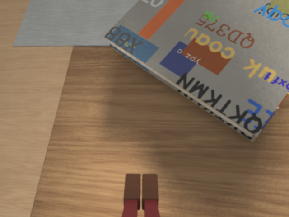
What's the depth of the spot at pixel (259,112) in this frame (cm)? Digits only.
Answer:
16.1
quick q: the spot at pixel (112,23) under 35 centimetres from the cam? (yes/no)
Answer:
Yes.
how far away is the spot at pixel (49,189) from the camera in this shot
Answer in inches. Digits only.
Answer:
7.3
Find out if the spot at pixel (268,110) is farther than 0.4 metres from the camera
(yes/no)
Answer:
No.
